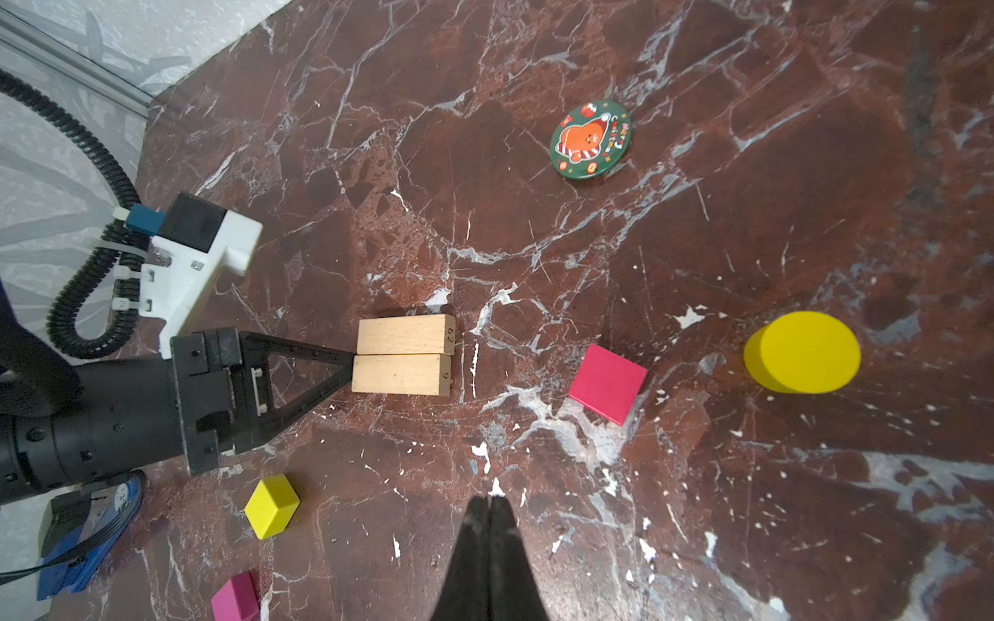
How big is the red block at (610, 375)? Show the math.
Real span ≈ 2.9 cm
Endpoints: (594, 410), (620, 356)
Span in pixels = √((620 − 594)² + (410 − 356)²) = 60 px
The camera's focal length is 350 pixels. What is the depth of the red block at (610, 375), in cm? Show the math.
Depth = focal length × real span / span in pixels = 350 × 2.9 / 60 = 16.9 cm
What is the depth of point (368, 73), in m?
0.332
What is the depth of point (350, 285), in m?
0.295
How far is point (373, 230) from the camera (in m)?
0.294
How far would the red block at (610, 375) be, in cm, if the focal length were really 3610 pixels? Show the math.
Depth = focal length × real span / span in pixels = 3610 × 2.9 / 60 = 174.5 cm
